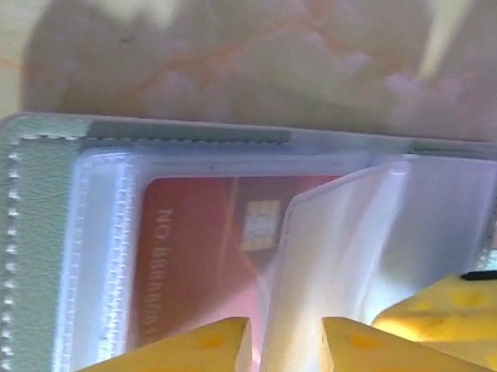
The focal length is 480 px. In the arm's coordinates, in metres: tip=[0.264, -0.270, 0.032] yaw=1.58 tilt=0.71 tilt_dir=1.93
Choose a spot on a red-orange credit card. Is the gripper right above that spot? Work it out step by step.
Red-orange credit card: pixel (189, 249)
Going straight down, the gripper lands at: (255, 288)
Gap right in the picture ≈ -0.016 m
Gap up in the picture ≈ 0.014 m
Picture right, in the arm's axes = (cos(yaw), sin(yaw)) = (cos(1.58), sin(1.58)) = (-0.009, 1.000)
Picture up, in the arm's axes = (-sin(yaw), cos(yaw)) = (-1.000, -0.009)
Move = gap right · picture right + gap up · picture up = -0.016 · (-0.009, 1.000) + 0.014 · (-1.000, -0.009) = (-0.014, -0.016) m
New position = tip + move = (0.264, -0.270) + (-0.014, -0.016) = (0.250, -0.286) m
Length of the move = √((-0.014)² + (-0.016)²) = 0.021 m
Lined up (within 0.02 m)? 0.021 ≥ 0.02, so no
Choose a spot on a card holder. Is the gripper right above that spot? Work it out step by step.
Card holder: pixel (28, 237)
Going straight down, the gripper lands at: (255, 288)
Gap right in the picture ≈ -0.042 m
Gap up in the picture ≈ 0.023 m
Picture right, in the arm's axes = (cos(yaw), sin(yaw)) = (cos(1.58), sin(1.58)) = (-0.009, 1.000)
Picture up, in the arm's axes = (-sin(yaw), cos(yaw)) = (-1.000, -0.009)
Move = gap right · picture right + gap up · picture up = -0.042 · (-0.009, 1.000) + 0.023 · (-1.000, -0.009) = (-0.023, -0.042) m
New position = tip + move = (0.264, -0.270) + (-0.023, -0.042) = (0.241, -0.312) m
Length of the move = √((-0.023)² + (-0.042)²) = 0.048 m
Lined up (within 0.02 m)? 0.048 ≥ 0.02, so no
